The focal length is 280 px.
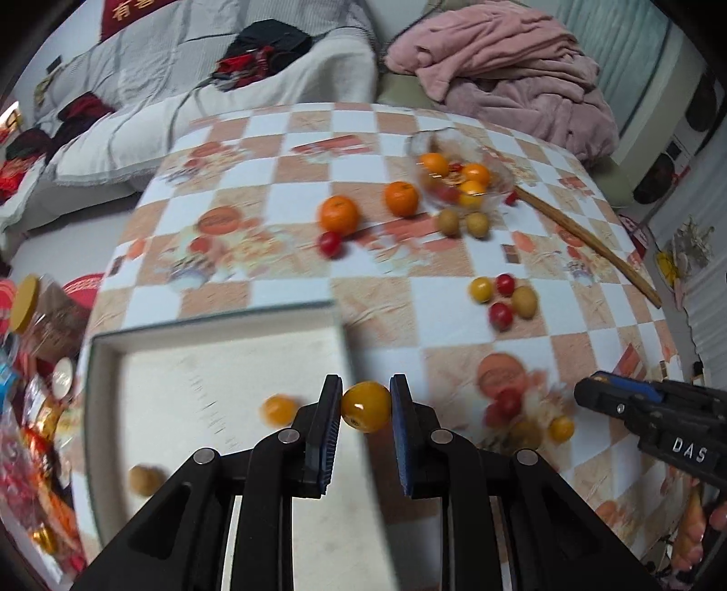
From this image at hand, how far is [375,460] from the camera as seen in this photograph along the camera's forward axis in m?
0.17

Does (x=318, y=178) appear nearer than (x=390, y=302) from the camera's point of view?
No

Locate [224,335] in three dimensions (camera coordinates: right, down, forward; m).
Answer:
(-0.104, 0.018, 0.186)

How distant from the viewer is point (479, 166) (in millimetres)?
277

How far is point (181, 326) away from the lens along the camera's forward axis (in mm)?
165

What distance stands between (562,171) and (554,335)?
1.229 feet

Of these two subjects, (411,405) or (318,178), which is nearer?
(411,405)

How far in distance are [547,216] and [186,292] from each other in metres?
0.43

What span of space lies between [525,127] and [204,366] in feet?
2.53

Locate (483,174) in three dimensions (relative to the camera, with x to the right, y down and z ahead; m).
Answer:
(0.135, -0.157, 0.275)

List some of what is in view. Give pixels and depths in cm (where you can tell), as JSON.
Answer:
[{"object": "tan fruit", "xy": [146, 480]}, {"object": "yellow cherry tomato", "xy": [366, 406], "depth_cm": 10.8}, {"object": "white tray", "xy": [218, 364], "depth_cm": 18.2}, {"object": "glass bowl", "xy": [502, 175]}, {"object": "checkered table", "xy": [455, 318], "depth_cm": 22.3}, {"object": "wooden stick", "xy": [591, 243], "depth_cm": 29.0}]

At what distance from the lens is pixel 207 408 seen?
0.544 ft

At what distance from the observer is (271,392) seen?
0.586ft

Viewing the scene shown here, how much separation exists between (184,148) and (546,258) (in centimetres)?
52.5

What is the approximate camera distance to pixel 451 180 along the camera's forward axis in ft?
0.91

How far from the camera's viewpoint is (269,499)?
0.05 metres

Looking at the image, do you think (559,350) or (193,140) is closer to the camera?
(559,350)

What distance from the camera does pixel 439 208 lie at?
0.928 feet
